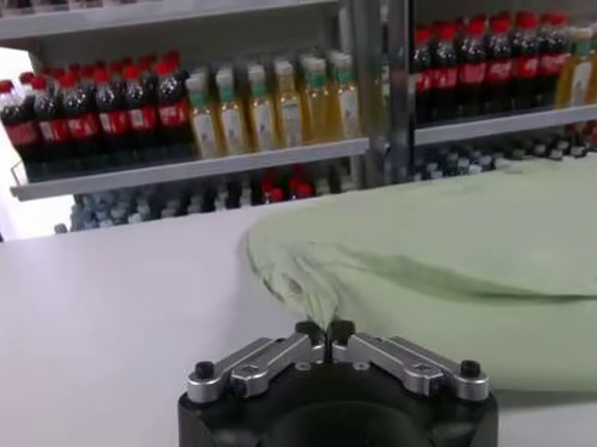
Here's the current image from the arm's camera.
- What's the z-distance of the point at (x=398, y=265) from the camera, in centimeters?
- Approximately 35.2cm.
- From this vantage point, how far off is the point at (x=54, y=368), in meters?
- The camera is 0.285m from the point at (x=54, y=368).
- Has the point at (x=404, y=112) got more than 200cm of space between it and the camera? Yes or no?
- no
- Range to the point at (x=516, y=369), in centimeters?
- That's 26.0cm.
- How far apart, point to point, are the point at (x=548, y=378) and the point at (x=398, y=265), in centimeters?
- Around 14.4cm.
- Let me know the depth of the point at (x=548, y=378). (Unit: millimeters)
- It's roughly 232mm from the lens.
